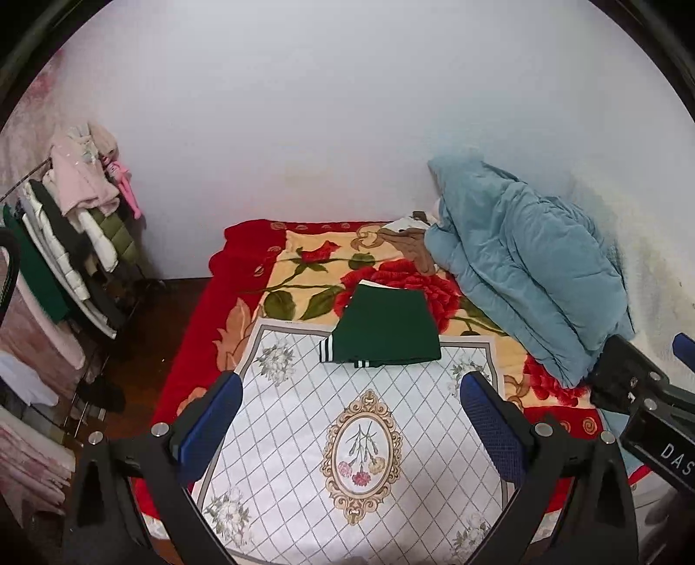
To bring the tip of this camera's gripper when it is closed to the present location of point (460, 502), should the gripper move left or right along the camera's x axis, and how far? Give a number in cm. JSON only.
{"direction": "right", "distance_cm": 26.9}

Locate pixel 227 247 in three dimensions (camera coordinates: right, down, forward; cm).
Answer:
(-58.6, -23.5, 120.3)

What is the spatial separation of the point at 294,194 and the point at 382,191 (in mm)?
424

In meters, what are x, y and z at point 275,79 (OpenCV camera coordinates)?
(-0.301, -0.895, 0.815)

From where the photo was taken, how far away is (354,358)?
764 millimetres

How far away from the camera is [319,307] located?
0.937m

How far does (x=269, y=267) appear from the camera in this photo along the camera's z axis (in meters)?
1.103

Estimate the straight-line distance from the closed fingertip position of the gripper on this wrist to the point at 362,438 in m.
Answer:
0.578

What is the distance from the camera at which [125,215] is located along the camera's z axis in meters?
1.130

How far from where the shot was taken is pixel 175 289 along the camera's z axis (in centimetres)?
162.3

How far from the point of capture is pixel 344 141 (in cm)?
103.6

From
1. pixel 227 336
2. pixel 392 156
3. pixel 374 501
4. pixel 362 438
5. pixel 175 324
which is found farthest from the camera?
pixel 175 324

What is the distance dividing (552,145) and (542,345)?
0.990 m

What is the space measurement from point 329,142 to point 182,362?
3.452 feet

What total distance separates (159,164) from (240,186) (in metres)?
0.515

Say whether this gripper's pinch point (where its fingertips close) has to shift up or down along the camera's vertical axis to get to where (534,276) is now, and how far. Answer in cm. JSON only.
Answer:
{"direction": "up", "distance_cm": 9.6}

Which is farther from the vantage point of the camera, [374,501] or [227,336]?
[227,336]

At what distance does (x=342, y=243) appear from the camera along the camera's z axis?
1202 millimetres

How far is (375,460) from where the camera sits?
56.4 centimetres

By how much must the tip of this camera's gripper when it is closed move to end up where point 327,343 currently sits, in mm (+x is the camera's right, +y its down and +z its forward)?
(-63, 113, 676)

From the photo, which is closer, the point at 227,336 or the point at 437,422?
the point at 437,422

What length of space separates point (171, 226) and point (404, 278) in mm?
1363

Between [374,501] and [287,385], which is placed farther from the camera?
[287,385]

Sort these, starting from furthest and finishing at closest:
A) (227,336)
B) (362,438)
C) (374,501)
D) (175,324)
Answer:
(175,324) > (227,336) > (362,438) > (374,501)

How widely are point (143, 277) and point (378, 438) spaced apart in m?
1.957

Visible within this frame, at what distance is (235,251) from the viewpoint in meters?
1.160

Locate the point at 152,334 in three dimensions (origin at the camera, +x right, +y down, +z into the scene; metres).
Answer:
(-1.233, 0.249, 1.354)
